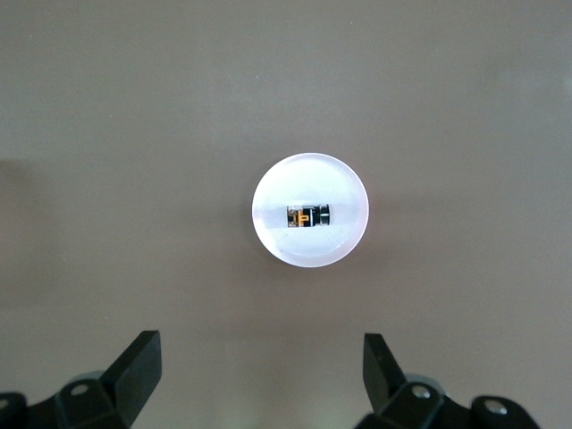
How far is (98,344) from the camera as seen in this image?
0.622 meters

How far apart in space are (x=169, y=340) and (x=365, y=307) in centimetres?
35.5

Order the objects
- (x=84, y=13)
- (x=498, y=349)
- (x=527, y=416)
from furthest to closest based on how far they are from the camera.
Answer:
(x=498, y=349) > (x=84, y=13) > (x=527, y=416)

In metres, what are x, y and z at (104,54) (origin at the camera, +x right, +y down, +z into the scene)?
(-0.284, -0.250, 0.530)

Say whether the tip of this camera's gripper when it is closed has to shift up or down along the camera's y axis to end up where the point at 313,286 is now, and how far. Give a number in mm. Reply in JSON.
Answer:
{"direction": "down", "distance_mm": 61}

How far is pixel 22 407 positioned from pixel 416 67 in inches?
22.82

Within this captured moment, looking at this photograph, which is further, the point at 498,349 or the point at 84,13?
the point at 498,349

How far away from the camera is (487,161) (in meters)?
0.550

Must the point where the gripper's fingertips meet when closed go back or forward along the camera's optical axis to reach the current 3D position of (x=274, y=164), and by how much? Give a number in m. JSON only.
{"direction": "forward", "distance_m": 0.395}

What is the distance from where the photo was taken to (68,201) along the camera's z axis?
0.573 m

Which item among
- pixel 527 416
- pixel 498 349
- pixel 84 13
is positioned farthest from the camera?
pixel 498 349

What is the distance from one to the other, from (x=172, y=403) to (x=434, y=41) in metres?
0.764

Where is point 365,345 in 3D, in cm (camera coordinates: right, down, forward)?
(3.3, 5.5, 14.8)

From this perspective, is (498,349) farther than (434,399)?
Yes

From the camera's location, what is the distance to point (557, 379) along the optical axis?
2.023 feet

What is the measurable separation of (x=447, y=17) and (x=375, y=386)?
56.4 cm

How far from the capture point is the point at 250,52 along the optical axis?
1.725 ft

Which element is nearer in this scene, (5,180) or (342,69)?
(342,69)

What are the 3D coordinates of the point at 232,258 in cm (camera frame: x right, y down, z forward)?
(-9.4, 7.3, 58.8)

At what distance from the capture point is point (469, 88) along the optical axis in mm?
530

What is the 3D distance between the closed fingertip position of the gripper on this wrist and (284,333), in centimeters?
47.2

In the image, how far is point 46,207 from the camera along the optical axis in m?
0.576

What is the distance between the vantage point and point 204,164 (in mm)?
559

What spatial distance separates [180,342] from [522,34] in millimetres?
747

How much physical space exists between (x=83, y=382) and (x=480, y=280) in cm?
62.3

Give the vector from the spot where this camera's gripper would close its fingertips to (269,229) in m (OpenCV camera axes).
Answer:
(-0.020, -0.038, 0.407)

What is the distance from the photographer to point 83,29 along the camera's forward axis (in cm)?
52.3
